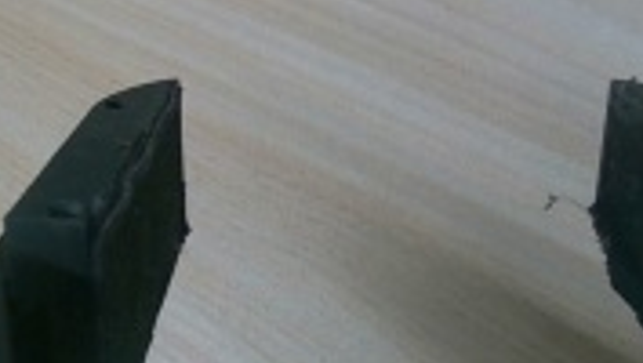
> 9 centimeters: is the surface at [434, 346] farther than that from the camera?
Yes
> If you measured straight from the surface at [597, 19] to the surface at [434, 346] with a ruler, what would you get? A rough figure will do.
6 centimeters
> Estimate depth: the surface at [361, 27]. A rough figure will do.
15 centimeters
> I want to know how far the surface at [626, 70] is from the camera. A rough figure will do.
13 centimeters
> What's the camera depth reading for the surface at [394, 165]? A rough figure will do.
14 centimeters
> Find the real distance, not the image one, between the surface at [626, 70] and the surface at [394, 165]. A rough figure will do.
4 centimeters
> What's the distance to the surface at [481, 154] from the camera position? A rough figure will do.
14 centimeters
> Estimate the distance between the camera and the surface at [492, 12]. A rough figure will do.
14 centimeters
